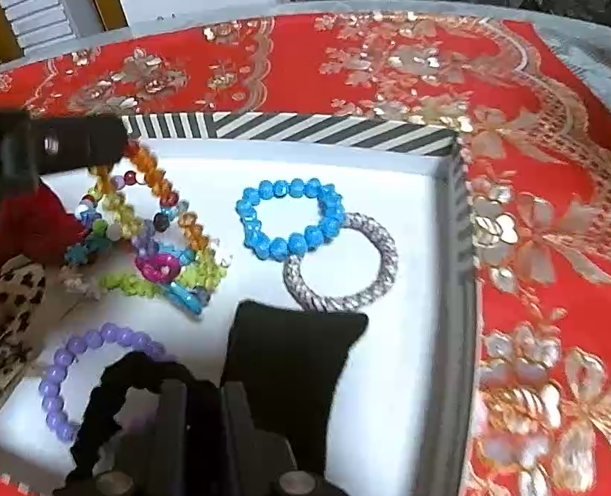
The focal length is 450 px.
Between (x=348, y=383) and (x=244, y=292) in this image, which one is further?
(x=244, y=292)

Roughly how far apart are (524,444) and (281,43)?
398 millimetres

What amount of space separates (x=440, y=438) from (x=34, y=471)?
17.3 centimetres

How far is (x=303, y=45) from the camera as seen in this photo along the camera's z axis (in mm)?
413

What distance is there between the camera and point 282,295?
21.5cm

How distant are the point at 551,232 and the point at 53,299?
0.287m

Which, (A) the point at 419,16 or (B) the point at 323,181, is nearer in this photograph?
(B) the point at 323,181

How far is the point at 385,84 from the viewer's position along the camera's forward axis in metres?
0.352

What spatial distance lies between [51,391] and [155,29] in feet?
1.637

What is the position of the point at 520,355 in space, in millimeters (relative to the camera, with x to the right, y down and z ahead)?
(102, 46, 189)

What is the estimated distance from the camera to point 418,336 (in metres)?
0.196

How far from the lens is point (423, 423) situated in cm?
17.0

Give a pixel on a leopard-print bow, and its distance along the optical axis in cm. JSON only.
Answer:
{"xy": [12, 305], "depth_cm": 17.8}

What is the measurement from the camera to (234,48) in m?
0.424

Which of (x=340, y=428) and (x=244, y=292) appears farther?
(x=244, y=292)

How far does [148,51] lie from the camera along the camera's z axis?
1.475 ft

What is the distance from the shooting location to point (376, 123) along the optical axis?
0.816 feet

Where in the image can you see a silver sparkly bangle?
(343, 266)

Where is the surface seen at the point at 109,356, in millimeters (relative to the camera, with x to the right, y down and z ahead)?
(-92, 52, 195)

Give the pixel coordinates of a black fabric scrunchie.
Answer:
[117, 392]
